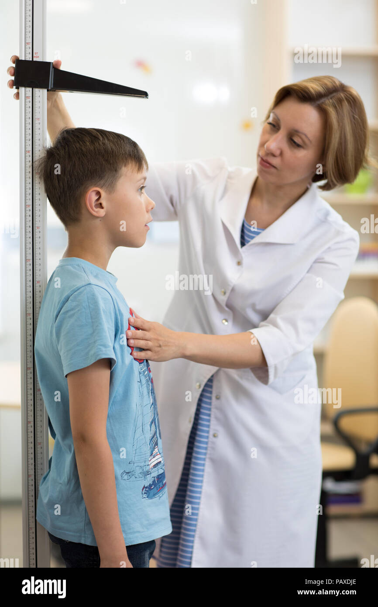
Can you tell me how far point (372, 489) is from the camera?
2.73 metres

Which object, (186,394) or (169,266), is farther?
(169,266)

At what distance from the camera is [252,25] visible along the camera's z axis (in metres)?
2.36

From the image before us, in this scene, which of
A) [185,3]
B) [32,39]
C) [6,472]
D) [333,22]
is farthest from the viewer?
[333,22]

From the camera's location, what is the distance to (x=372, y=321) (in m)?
2.12

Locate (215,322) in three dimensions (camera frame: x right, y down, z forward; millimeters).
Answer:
(58, 40, 1146)

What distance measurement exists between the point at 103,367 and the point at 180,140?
63.0 inches

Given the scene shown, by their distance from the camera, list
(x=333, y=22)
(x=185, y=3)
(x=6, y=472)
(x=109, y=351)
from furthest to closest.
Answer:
(x=333, y=22)
(x=185, y=3)
(x=6, y=472)
(x=109, y=351)

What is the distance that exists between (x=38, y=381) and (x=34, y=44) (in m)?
0.60

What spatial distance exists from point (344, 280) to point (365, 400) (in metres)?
1.16

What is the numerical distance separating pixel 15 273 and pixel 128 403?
39 centimetres

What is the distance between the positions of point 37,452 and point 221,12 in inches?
83.3

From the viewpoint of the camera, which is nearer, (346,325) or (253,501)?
(253,501)

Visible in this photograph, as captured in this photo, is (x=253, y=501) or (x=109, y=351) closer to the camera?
(x=109, y=351)

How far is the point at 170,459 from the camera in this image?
3.89ft

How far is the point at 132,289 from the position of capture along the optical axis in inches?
79.7

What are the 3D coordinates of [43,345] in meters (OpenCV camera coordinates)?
(-0.24, 0.07, 0.89)

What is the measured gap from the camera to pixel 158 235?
236cm

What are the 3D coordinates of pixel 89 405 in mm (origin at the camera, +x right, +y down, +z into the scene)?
(-145, 149, 777)

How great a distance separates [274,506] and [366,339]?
3.77 ft

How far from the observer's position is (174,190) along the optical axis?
3.91ft

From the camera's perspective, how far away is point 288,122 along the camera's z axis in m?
1.09
